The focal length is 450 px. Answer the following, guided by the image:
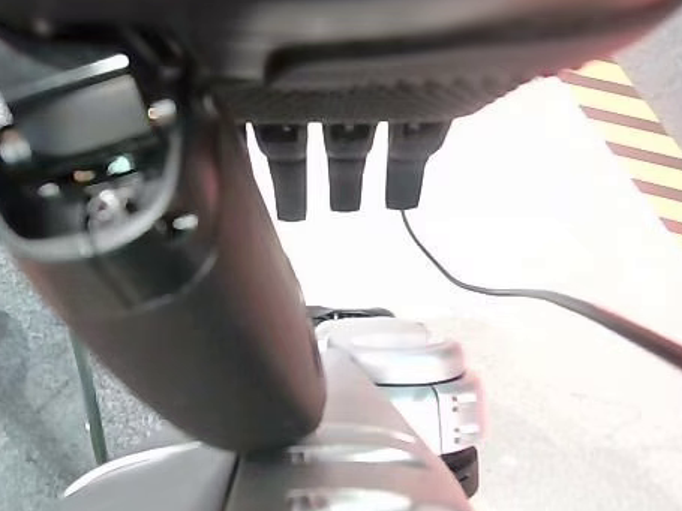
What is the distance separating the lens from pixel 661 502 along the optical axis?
53.7cm

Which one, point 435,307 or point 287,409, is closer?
point 287,409

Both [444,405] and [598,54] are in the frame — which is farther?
[444,405]

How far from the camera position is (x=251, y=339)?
7.5cm

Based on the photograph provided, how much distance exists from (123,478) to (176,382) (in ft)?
0.127

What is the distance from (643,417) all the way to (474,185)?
0.330 m

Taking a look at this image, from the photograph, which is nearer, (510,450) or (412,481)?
(412,481)

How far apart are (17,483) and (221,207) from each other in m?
0.809

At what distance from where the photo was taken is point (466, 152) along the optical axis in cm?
59.3

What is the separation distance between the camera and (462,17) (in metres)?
0.050

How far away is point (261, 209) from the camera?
7.4 cm

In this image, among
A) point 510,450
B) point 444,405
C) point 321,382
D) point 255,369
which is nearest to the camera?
point 255,369

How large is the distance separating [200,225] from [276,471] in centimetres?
6.3

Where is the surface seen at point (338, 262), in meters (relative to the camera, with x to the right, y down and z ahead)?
(-0.007, 0.009, 0.567)

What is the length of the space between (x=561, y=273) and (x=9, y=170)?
0.606m

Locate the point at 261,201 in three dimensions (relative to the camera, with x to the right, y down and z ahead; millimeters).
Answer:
(-14, -9, 75)

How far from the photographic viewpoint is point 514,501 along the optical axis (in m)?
0.537

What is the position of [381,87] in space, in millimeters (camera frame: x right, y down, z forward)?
(5, -24, 64)

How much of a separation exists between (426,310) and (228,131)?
51.9cm

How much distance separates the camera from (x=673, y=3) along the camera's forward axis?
0.054 m

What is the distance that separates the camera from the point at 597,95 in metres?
0.591

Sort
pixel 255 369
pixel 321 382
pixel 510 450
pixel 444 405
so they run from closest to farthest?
pixel 255 369, pixel 321 382, pixel 444 405, pixel 510 450

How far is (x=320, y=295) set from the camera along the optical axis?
0.560m
